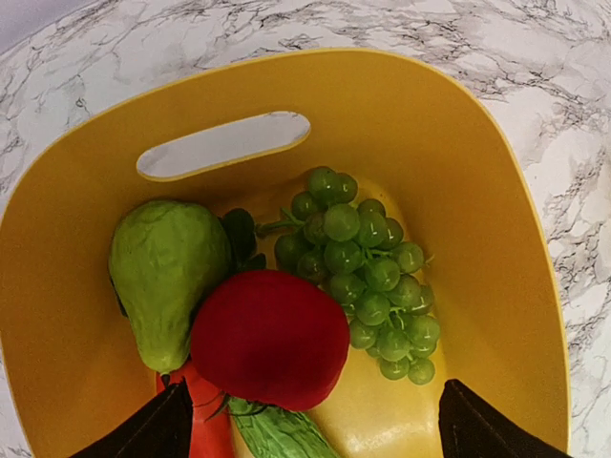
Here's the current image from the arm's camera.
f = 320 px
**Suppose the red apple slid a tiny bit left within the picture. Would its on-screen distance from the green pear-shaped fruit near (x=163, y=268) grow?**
no

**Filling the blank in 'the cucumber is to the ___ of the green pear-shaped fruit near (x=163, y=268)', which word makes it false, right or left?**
left

